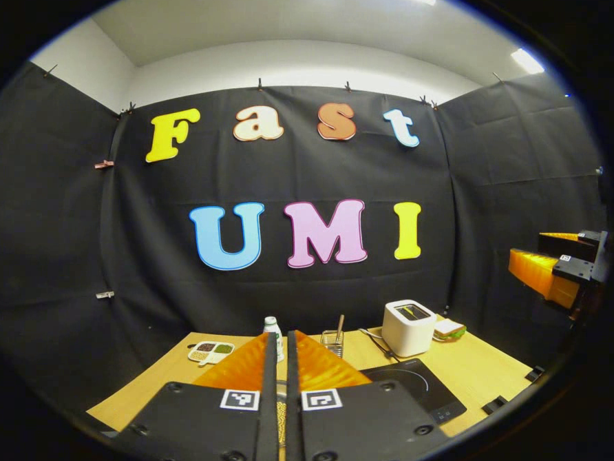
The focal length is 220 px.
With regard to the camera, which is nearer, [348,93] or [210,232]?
[210,232]

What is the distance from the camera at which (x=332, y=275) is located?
959 mm

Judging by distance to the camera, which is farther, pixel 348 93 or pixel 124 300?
pixel 348 93

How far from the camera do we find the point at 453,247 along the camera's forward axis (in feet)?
3.488

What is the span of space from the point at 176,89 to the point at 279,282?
1.380m

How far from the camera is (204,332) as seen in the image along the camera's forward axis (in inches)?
33.86

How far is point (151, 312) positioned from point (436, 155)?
182.1 centimetres

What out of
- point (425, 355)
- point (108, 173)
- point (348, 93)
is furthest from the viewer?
point (348, 93)

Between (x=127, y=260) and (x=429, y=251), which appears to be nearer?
(x=127, y=260)

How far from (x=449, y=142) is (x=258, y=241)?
4.238 ft

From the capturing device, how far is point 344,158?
3.266 feet

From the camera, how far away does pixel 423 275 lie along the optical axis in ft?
3.345

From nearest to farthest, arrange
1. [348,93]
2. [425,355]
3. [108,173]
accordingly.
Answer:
1. [425,355]
2. [108,173]
3. [348,93]

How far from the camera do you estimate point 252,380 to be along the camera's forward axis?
72mm

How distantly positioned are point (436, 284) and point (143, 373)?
4.572 feet

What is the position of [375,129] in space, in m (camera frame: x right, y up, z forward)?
(0.384, 0.607, 1.028)

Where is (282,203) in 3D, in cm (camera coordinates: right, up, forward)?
(-10.5, 13.3, 94.6)

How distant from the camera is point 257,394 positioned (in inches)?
2.26

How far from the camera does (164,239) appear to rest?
2.783ft

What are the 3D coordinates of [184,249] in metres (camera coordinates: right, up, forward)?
(-0.542, -0.096, 0.865)

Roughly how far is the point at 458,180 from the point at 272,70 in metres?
1.313

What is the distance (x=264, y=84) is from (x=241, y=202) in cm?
80.6

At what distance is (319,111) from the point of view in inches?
38.86
